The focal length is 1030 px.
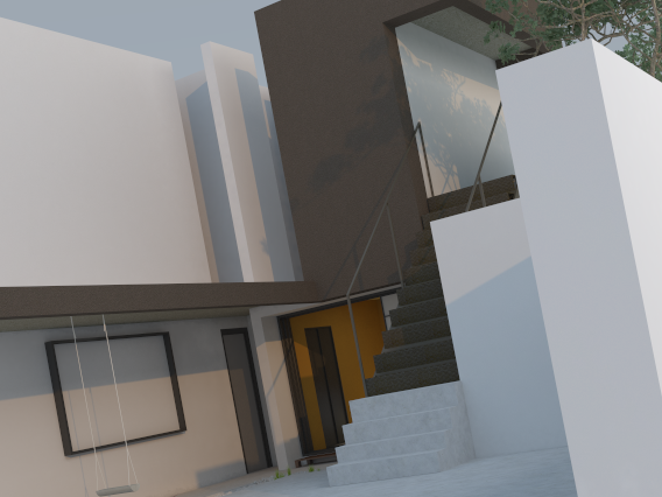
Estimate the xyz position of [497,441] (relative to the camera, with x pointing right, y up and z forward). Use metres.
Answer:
(1.52, -1.76, 9.26)

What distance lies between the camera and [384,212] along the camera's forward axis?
12.4 metres

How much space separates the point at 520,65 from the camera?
16.2ft

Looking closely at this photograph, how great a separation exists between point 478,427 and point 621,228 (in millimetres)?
5017

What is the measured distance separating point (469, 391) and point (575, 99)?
16.5 ft

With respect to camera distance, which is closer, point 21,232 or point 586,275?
point 586,275

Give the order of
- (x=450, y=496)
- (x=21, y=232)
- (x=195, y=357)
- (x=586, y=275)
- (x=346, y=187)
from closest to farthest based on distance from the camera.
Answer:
(x=586, y=275) < (x=450, y=496) < (x=21, y=232) < (x=346, y=187) < (x=195, y=357)

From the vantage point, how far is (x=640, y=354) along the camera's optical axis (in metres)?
4.60

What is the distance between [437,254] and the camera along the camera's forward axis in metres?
9.61

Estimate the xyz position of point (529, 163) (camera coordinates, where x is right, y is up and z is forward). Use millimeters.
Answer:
(946, 401, 4901)

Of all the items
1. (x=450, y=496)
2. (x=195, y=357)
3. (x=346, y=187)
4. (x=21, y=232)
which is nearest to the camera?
(x=450, y=496)

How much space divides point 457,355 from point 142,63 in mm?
6915

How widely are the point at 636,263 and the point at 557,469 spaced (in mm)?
3091

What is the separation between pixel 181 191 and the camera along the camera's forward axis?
14251mm

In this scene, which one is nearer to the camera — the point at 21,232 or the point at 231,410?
the point at 21,232

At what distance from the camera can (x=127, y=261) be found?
42.8 feet

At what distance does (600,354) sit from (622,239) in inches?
21.1

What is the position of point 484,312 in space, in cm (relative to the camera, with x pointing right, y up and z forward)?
(140, -58, 935)

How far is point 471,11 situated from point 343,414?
5.93 metres

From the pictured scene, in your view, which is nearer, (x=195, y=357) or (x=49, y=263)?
(x=49, y=263)

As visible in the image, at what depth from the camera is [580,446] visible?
4733 millimetres

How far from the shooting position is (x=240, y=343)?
48.0ft

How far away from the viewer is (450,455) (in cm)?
894
